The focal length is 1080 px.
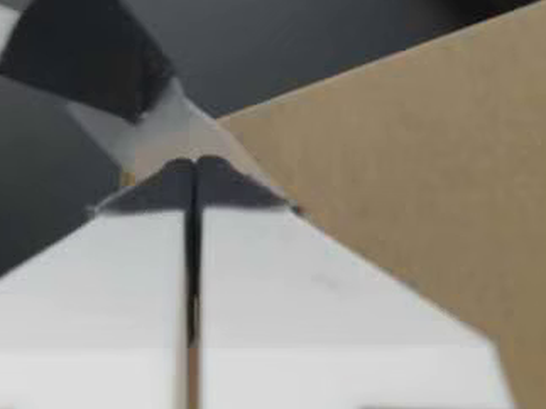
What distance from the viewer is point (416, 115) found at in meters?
0.206

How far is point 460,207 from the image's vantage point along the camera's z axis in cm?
20.0

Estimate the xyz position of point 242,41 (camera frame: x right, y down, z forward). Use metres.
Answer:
(-0.011, -0.058, 0.382)

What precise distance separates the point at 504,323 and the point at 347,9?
0.743ft

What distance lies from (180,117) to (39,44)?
0.026 meters

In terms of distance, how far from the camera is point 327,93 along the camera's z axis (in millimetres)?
207

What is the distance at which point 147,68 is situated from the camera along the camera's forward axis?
0.175 meters

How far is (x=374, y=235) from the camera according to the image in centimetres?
19.7

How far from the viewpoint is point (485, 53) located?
8.39 inches

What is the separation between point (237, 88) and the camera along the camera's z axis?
37.1 centimetres

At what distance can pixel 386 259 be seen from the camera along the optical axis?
195mm

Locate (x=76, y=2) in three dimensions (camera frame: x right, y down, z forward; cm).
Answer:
(-3.1, -3.2, 17.0)

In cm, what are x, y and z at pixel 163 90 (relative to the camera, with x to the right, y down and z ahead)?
(-1.8, -1.9, 17.7)

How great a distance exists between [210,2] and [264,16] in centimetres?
2.0

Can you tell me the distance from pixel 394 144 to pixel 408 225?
16mm

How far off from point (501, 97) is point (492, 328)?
4.6cm

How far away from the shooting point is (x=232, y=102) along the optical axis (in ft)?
1.205

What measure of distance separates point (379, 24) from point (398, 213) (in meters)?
0.211
